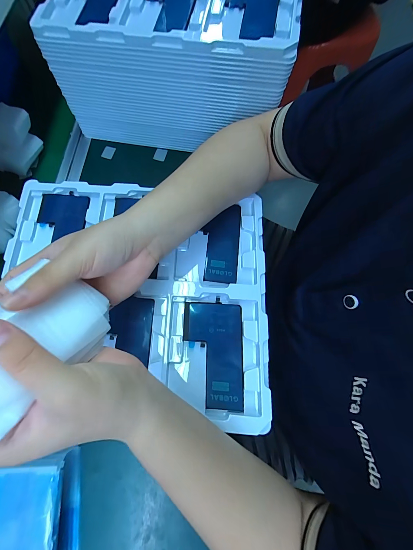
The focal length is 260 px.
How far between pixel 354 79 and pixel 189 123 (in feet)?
0.740

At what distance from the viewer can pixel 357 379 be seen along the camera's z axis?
22.2 cm

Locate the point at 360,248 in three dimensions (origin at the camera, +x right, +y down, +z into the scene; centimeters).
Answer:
(12.5, -2.4, 23.2)

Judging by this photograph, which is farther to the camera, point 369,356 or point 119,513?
point 119,513

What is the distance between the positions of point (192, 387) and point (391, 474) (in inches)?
6.39

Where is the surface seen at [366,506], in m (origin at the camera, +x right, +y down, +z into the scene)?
(0.105, 0.155, 0.198)

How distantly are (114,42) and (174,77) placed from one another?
8.0 centimetres

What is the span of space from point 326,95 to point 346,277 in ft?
0.555

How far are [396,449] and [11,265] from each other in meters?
0.400

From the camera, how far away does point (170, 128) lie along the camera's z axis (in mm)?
399

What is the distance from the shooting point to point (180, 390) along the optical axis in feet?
0.912

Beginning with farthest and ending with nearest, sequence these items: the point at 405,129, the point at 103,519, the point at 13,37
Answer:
the point at 13,37 → the point at 103,519 → the point at 405,129

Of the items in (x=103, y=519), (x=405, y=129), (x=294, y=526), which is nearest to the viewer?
(x=405, y=129)

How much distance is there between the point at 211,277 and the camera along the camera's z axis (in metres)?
0.314

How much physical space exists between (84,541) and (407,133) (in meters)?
0.499

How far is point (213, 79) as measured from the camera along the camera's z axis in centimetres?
31.4

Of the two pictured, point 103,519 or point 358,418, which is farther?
point 103,519

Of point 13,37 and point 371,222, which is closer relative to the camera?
point 371,222

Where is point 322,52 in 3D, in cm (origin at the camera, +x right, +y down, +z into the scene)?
(37.6, -75.1, 88.0)

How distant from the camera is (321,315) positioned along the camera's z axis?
0.257m

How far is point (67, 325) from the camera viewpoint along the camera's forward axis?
0.169 m

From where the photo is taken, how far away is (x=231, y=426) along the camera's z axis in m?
0.267

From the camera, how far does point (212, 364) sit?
28.6cm
